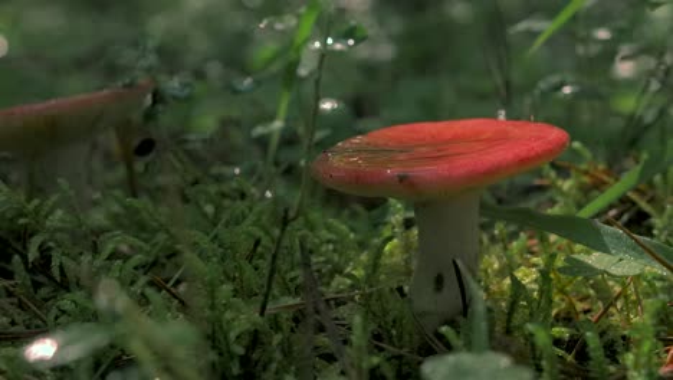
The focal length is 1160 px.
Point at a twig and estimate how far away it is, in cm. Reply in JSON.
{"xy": [273, 264], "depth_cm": 30.0}
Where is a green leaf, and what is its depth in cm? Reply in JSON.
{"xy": [600, 265], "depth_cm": 31.9}
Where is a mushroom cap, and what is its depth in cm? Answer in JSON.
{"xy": [436, 156], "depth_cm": 30.6}
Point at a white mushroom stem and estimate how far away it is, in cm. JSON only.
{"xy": [442, 254], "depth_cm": 33.1}
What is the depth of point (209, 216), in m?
0.411
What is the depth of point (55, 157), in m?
0.434
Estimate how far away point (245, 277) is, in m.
0.335
